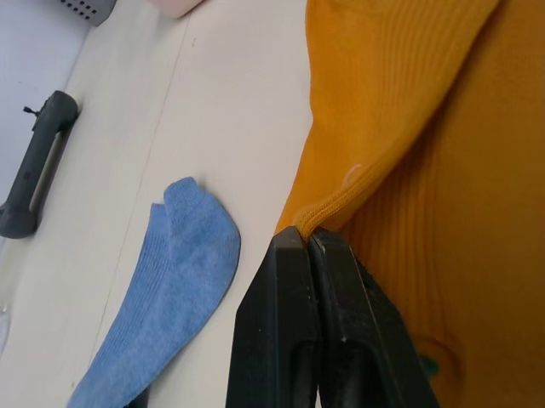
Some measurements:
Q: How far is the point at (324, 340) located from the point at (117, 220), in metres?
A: Just about 0.281 metres.
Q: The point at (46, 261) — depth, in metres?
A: I'd say 0.391 metres.
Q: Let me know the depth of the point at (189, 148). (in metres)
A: Somewhere near 0.255 metres.
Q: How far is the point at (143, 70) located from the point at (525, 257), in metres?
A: Close to 0.407 metres.
